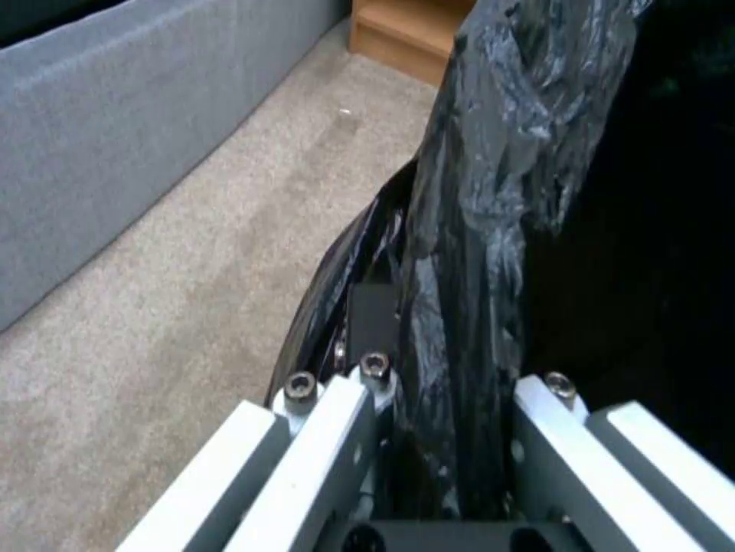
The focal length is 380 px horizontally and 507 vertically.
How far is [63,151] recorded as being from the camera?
0.382m

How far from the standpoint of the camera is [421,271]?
0.098 metres

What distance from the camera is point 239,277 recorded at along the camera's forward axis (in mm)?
474

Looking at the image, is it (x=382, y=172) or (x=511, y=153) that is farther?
(x=382, y=172)

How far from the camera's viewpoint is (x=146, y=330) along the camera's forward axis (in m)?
0.414

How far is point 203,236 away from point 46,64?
204 millimetres

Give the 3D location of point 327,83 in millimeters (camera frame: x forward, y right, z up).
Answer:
(767, -79, 296)

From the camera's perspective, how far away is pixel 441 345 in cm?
9.3

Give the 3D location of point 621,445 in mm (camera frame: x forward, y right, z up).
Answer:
(78, 54, -27)

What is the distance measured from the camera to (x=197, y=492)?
70 millimetres

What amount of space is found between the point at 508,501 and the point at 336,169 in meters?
0.565

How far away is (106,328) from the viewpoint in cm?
40.7

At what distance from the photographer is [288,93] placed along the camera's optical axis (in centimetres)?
72.1

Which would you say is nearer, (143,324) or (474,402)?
(474,402)

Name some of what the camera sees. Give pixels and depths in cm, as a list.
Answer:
- black liner bag (475,231): 8.8 cm

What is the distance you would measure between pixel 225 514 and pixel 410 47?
853mm

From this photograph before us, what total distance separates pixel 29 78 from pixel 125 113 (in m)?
0.095

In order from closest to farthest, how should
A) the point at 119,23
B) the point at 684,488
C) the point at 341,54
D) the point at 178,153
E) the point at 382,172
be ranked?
the point at 684,488
the point at 119,23
the point at 178,153
the point at 382,172
the point at 341,54
